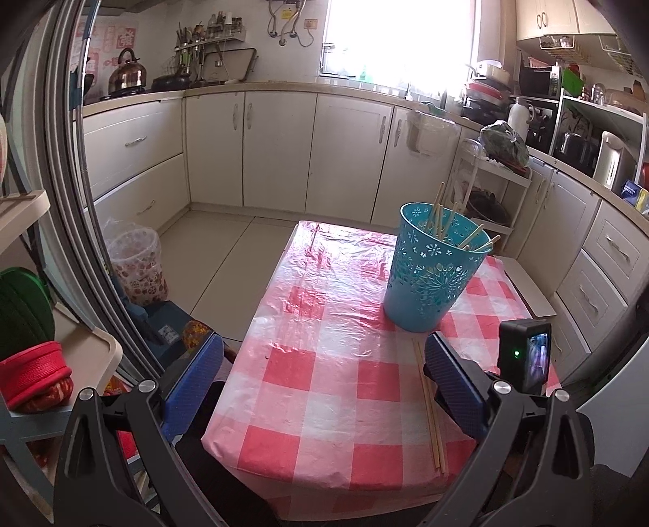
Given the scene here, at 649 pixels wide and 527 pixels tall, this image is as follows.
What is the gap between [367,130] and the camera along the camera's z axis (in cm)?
105.3

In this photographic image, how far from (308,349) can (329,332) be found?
4.1cm

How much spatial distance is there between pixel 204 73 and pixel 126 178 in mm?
996

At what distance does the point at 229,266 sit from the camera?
3.478ft

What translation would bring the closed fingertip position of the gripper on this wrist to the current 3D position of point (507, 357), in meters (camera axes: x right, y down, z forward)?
(0.153, 0.042, 0.023)

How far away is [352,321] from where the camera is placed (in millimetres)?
348

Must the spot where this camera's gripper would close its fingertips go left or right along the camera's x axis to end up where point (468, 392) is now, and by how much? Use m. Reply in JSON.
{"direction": "right", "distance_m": 0.050}

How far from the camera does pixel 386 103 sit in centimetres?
95.8

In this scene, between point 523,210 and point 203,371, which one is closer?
point 203,371

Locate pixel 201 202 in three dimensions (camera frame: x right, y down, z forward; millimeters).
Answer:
(-737, -371, 1362)

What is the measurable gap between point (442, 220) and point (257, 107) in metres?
1.089

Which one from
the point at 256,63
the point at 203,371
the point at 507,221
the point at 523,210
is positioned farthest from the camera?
the point at 256,63

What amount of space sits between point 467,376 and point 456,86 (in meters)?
1.934

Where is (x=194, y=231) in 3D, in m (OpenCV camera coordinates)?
(-0.712, -0.181, 1.247)

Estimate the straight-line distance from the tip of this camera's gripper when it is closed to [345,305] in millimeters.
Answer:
245

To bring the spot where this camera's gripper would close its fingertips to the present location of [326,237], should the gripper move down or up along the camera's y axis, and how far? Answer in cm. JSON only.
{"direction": "up", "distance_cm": 8.9}

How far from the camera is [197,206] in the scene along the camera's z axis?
1.383 m

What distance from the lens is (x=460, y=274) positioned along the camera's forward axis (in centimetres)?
26.4

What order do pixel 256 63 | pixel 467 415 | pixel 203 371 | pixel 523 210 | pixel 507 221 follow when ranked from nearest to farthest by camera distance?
1. pixel 467 415
2. pixel 203 371
3. pixel 523 210
4. pixel 507 221
5. pixel 256 63

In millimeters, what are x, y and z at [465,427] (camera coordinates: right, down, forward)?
(50, 57, 62)

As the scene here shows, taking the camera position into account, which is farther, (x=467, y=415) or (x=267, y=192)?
(x=267, y=192)

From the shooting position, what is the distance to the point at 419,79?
1.258 m

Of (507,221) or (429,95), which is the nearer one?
(507,221)

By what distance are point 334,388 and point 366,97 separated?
1160 mm

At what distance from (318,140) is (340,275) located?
924 millimetres

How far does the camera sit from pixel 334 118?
1034mm

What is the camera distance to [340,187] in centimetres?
124.6
